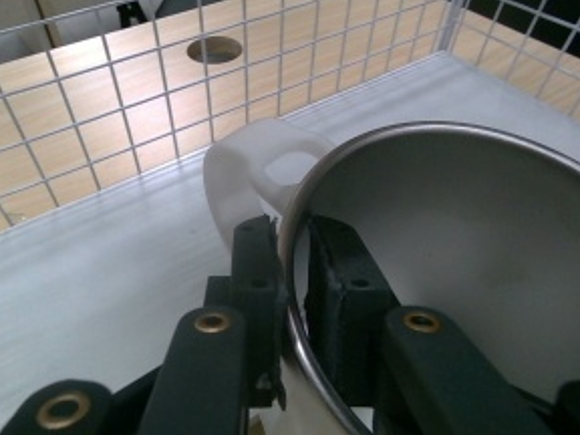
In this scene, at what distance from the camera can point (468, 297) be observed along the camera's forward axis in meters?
0.162

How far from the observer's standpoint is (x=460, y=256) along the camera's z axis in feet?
0.528

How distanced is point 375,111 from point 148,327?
20.8 centimetres

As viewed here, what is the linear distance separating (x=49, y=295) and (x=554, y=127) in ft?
1.060

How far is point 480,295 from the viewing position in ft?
0.524

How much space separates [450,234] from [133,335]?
13.6 cm

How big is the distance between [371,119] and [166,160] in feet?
0.458

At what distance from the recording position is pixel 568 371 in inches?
4.94

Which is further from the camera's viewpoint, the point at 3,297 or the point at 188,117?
the point at 188,117

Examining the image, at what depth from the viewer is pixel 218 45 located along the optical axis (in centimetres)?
38.9

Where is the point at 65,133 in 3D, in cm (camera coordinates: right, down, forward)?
(-16.0, -6.0, 29.7)

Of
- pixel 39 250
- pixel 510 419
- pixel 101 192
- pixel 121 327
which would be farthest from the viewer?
pixel 101 192

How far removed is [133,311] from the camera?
0.195 m

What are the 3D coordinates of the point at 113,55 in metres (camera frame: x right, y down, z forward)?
(-0.153, -0.140, 0.367)

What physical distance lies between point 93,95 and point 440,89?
0.260m

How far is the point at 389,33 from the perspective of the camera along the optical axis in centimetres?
41.2

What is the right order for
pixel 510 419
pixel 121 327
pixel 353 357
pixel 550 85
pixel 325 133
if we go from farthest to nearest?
pixel 550 85 > pixel 325 133 > pixel 121 327 > pixel 353 357 > pixel 510 419

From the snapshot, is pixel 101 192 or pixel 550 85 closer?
pixel 101 192

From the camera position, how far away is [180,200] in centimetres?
24.2

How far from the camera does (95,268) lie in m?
0.208

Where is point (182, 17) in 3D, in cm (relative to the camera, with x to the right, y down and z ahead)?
(-10.5, -19.4, 41.8)

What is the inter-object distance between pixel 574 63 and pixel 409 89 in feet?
0.546

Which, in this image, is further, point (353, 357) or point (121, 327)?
point (121, 327)
